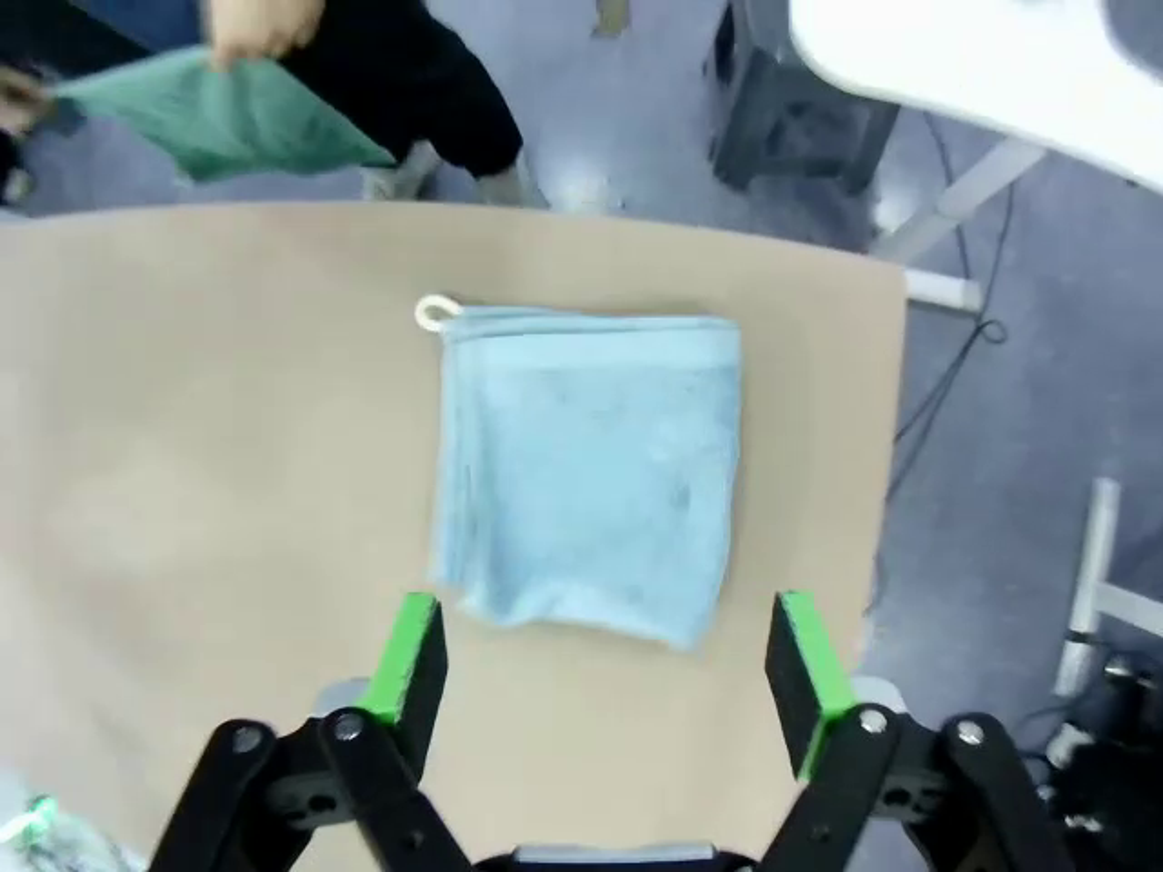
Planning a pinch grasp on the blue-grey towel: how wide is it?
Roughly 6.9 inches
